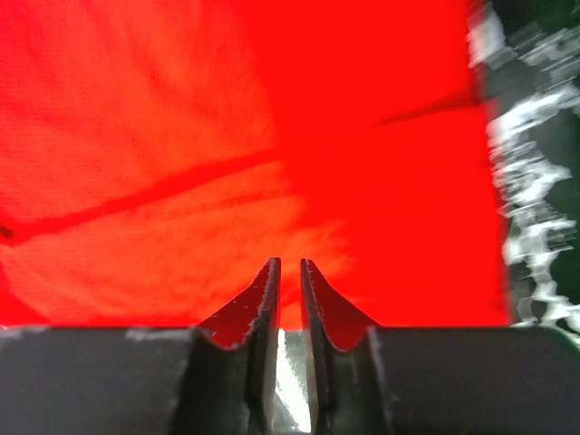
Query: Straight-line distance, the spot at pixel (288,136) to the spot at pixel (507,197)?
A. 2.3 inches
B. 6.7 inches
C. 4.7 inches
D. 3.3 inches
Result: C
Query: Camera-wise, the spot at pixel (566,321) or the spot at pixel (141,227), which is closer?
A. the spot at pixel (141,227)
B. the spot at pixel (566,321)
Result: B
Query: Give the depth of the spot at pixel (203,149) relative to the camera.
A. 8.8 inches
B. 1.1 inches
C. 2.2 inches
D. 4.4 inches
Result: A
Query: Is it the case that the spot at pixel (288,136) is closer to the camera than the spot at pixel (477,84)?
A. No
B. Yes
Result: A
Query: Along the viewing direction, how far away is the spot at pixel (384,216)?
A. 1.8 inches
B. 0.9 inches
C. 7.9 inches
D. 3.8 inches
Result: C
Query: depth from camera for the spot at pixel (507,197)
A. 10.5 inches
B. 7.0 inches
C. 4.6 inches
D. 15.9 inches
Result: B
